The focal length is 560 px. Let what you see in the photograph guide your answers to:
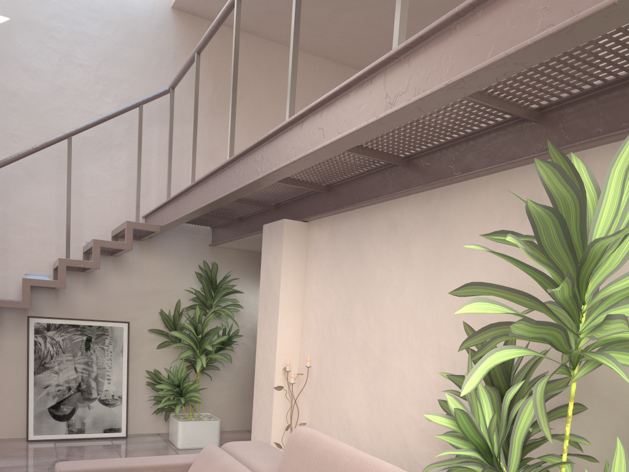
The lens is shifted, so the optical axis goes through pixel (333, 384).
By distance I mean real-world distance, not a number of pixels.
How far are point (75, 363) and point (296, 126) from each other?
150 inches

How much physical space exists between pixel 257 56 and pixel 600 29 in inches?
221

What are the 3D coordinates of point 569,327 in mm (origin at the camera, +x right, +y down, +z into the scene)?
(619, -151, 1458)

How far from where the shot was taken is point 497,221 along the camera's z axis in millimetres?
2391

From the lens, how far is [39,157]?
16.8 feet

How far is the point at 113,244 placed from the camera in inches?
184

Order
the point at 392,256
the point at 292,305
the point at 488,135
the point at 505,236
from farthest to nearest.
the point at 292,305, the point at 392,256, the point at 488,135, the point at 505,236

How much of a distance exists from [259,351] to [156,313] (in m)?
2.03

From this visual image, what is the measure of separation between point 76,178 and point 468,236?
14.1ft

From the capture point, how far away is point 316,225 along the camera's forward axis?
3.88 meters

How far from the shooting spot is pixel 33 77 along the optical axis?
5006mm

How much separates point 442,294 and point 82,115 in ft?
14.3

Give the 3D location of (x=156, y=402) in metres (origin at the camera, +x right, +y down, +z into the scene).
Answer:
(-1.75, 0.17, 5.50)

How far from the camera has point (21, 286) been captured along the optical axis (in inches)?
204

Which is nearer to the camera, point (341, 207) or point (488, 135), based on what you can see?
point (488, 135)

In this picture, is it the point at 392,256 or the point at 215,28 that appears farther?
the point at 215,28

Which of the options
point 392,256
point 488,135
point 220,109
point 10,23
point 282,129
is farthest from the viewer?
point 220,109

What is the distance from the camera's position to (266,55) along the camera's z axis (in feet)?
19.6

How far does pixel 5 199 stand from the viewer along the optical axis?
16.5ft

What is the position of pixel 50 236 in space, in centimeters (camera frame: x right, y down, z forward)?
(-267, -140, 524)

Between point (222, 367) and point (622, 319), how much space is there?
5441mm

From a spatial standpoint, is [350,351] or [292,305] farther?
[292,305]

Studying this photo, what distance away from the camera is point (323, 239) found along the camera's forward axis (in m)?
3.78
